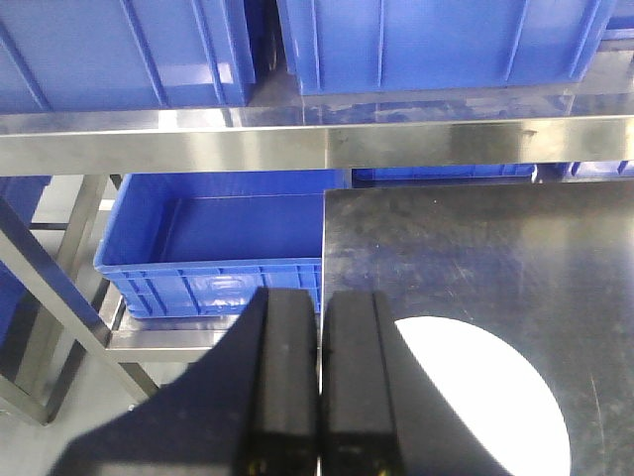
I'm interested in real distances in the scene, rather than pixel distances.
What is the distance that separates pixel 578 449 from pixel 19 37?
1.974 feet

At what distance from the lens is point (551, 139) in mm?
485

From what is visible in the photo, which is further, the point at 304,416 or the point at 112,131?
the point at 112,131

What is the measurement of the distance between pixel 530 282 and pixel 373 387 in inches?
17.37

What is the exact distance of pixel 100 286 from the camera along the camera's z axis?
4.890 feet

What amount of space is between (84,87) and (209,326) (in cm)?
54.5

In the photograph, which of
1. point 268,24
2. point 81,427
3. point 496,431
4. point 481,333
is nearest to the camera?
point 496,431

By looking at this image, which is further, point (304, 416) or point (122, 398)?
point (122, 398)

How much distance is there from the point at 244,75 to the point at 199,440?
1.575 ft

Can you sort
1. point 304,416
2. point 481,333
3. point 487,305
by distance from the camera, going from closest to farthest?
point 304,416
point 481,333
point 487,305

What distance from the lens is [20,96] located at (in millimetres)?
523

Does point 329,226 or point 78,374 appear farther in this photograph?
point 78,374

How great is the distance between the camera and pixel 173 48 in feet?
1.553

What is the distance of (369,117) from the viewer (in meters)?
0.490

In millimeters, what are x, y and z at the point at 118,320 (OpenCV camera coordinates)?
(-359, 197, 949)

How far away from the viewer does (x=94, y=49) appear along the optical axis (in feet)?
1.571

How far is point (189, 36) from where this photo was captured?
46.2 centimetres

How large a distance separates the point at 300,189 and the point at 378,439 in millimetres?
1063

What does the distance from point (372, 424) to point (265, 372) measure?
0.023 metres

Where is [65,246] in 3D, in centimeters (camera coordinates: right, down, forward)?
(-62.9, 7.3, 129.9)

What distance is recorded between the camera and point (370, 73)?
19.88 inches

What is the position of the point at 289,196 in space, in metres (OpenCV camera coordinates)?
(-0.035, -0.051, 1.137)

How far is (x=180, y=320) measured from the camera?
37.34 inches
